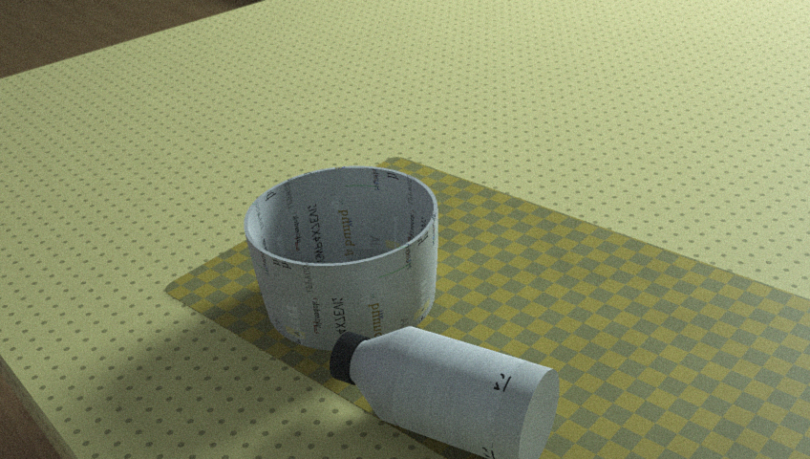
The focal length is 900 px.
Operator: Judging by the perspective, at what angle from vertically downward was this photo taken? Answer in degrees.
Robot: 58
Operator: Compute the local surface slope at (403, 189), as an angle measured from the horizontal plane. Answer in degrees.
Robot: 88
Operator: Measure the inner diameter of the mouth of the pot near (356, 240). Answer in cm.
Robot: 13
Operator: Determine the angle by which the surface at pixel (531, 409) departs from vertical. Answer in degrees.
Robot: 2
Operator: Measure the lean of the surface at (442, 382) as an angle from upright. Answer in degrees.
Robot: 52
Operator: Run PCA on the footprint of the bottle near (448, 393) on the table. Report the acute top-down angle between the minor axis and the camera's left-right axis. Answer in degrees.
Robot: 58
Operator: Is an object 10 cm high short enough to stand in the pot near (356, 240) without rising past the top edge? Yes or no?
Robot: No.
